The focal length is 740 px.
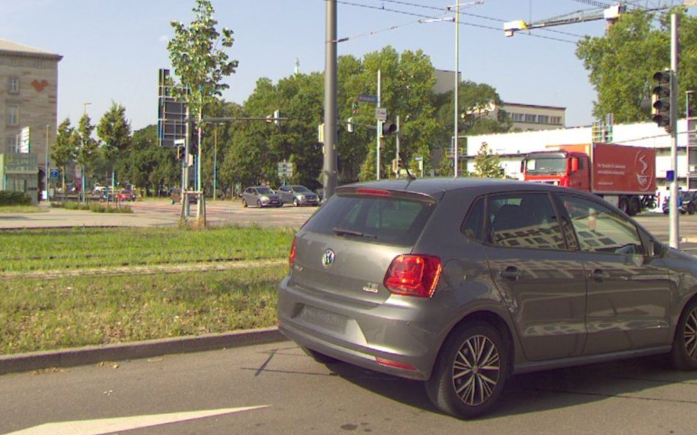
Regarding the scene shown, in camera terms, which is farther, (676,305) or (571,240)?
(676,305)

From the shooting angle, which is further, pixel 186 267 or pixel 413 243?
pixel 186 267

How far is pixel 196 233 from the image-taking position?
16.1 meters

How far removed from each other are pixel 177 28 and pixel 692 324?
16906mm

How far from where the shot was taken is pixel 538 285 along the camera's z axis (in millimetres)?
5113

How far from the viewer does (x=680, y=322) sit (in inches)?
245

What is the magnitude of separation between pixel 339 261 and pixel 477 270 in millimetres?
862

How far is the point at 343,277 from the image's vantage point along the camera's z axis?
4.82m

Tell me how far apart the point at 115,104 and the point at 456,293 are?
4025 cm

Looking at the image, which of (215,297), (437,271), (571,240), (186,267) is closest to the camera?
(437,271)

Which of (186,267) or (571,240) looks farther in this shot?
(186,267)

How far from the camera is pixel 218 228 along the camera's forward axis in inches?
700

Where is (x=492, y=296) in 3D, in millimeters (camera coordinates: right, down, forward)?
(865, 459, 4721)

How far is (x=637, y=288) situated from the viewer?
5684mm

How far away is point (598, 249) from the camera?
18.2 feet

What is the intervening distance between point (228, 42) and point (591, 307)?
1650cm

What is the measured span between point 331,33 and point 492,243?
64.9 feet

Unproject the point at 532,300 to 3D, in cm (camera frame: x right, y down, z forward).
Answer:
(119, 51, 509)

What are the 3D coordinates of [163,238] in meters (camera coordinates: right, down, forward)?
(-3.79, 0.42, 14.83)

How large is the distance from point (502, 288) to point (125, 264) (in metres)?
6.44

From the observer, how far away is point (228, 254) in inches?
470

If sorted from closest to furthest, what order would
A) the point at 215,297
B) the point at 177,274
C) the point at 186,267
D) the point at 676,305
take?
the point at 676,305, the point at 215,297, the point at 177,274, the point at 186,267

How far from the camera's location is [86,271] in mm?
8876
